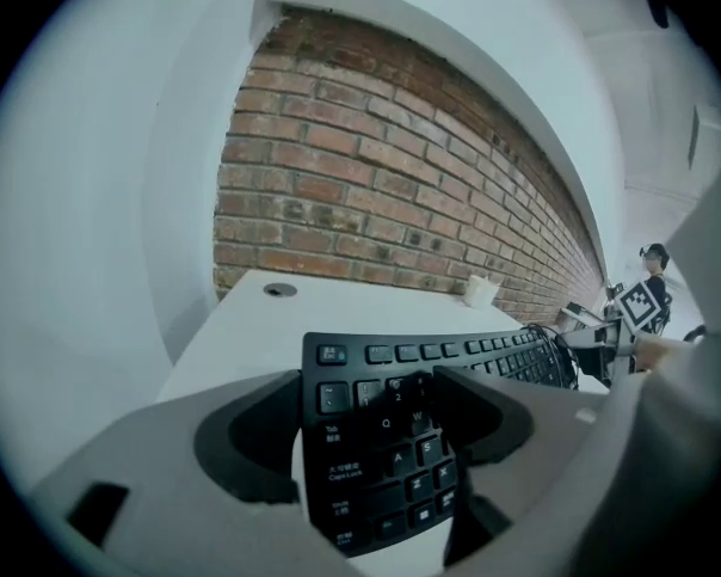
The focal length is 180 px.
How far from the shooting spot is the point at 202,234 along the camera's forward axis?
1.013 ft

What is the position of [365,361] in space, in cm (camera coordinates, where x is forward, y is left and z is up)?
(10.2, -0.3, -4.3)

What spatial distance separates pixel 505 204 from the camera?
51.5 cm

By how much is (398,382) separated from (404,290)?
0.431m

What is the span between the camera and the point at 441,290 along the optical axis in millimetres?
580

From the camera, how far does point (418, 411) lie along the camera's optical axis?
0.308 ft

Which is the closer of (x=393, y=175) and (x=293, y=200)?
(x=293, y=200)

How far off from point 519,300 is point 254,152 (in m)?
1.214

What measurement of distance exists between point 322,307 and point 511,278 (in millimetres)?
828

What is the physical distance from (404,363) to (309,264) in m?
0.378

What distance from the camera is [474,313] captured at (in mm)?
471

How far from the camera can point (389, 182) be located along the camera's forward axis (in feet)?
1.321

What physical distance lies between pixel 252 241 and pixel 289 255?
0.304 ft

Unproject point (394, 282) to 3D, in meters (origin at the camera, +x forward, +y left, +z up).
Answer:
(0.518, -0.099, 0.017)

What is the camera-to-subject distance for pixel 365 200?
1.338 ft

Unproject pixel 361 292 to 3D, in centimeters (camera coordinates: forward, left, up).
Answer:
(43.2, -0.1, -0.9)

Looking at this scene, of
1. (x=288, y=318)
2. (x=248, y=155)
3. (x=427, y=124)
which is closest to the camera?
(x=288, y=318)

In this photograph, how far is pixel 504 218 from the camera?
1.755 feet

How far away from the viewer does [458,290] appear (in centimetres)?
60.4

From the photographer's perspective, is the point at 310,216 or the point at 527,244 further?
the point at 527,244

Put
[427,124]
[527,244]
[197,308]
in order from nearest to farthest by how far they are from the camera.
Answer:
[197,308]
[427,124]
[527,244]

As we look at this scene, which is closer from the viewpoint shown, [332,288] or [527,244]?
[332,288]

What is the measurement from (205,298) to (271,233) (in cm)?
22.7
